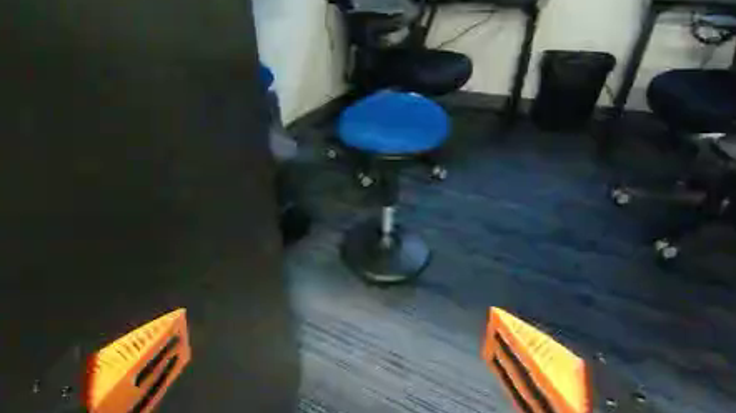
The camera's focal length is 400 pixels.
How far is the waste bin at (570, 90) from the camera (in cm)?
224.4
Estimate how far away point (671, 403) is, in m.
0.995
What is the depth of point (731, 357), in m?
1.085
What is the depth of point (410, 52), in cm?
193.8
